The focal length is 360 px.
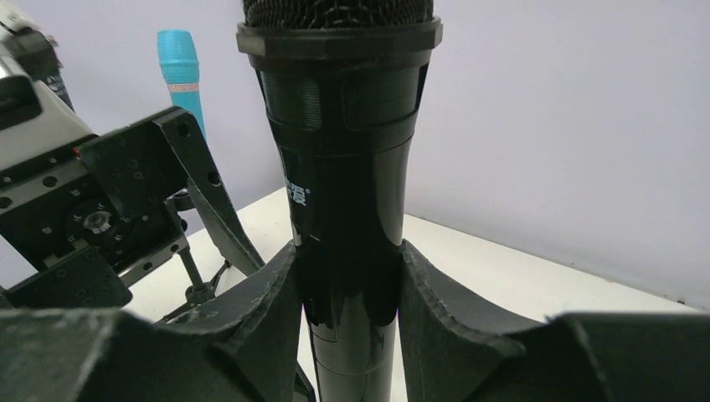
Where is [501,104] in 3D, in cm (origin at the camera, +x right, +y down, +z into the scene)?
(21.9, -15.1, 54.3)

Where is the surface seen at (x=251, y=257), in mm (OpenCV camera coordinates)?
(-66, 34, 229)

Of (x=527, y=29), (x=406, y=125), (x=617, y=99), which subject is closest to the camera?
(x=406, y=125)

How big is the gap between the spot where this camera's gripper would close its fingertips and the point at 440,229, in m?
0.559

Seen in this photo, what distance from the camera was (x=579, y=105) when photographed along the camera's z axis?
47.4 centimetres

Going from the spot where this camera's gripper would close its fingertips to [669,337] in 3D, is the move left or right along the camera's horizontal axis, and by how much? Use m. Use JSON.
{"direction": "right", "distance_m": 0.030}

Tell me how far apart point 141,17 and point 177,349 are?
0.804 metres

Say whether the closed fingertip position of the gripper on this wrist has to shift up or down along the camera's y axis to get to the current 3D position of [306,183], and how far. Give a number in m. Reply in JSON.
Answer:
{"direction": "up", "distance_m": 0.023}

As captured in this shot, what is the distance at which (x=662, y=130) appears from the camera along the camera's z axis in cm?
42.5

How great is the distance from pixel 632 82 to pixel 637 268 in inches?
10.13

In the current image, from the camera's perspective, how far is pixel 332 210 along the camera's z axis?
9.9cm

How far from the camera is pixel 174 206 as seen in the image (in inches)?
9.09

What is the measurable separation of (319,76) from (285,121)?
17 millimetres

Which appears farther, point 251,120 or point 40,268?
point 251,120

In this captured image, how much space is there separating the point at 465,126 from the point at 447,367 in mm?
582

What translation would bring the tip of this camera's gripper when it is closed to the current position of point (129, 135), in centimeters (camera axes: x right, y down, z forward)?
(-12.2, -5.5, 4.5)

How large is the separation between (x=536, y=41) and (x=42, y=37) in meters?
0.516

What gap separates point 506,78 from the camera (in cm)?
52.2

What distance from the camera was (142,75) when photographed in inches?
26.88

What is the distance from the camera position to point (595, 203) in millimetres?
509

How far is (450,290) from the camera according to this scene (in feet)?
0.300

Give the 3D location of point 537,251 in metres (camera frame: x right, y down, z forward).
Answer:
(0.304, 0.079, 0.602)

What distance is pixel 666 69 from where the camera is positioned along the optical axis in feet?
1.319

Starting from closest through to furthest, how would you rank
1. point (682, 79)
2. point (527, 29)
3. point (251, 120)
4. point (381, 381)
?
point (381, 381) → point (682, 79) → point (527, 29) → point (251, 120)

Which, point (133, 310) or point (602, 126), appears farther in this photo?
point (133, 310)

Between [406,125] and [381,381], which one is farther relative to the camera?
[381,381]

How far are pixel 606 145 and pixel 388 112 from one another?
50.5 centimetres
